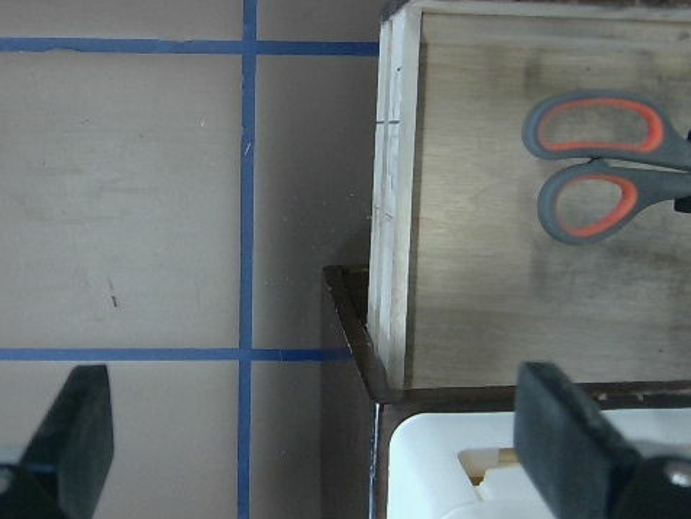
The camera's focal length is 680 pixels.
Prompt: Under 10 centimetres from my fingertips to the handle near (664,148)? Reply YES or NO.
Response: NO

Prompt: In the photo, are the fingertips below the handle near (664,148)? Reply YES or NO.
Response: YES

